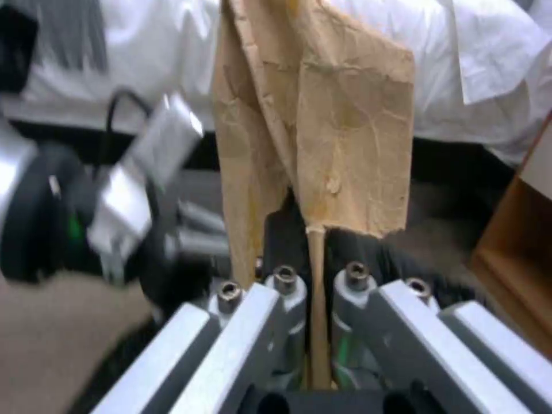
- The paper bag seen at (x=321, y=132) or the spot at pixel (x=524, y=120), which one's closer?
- The paper bag seen at (x=321, y=132).
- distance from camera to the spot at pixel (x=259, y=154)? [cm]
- 12.5 centimeters.
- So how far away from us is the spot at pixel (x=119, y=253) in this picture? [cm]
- 17.4 centimeters.
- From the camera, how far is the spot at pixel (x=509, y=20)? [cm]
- 59.9 centimeters.
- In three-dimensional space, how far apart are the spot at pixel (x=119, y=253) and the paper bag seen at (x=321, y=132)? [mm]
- 139 millimeters.
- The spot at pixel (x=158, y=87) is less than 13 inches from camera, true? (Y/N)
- N.
